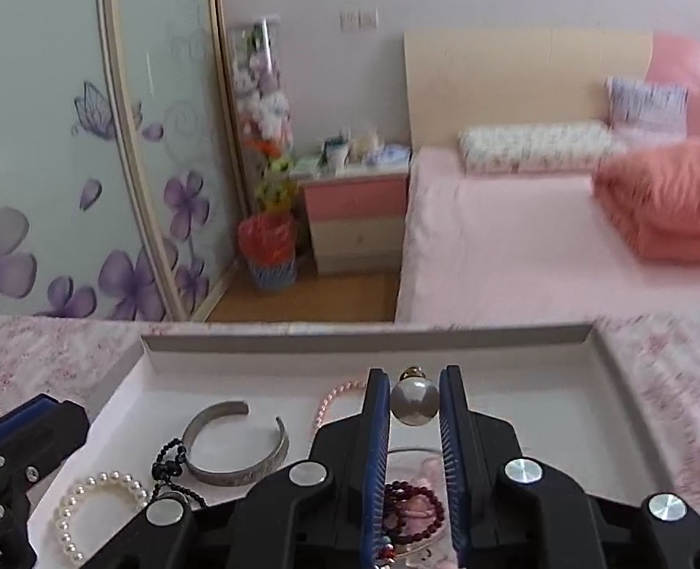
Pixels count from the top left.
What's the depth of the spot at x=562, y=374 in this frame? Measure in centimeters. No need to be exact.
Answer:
27 centimeters.
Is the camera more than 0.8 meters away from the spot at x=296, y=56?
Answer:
Yes.
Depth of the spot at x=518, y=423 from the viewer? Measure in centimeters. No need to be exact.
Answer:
25 centimeters.
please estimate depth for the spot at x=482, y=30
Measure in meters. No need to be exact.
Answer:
1.77 meters.
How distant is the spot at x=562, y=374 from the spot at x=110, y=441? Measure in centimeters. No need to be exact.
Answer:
30 centimeters.
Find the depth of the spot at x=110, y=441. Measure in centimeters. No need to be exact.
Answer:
28 centimeters.
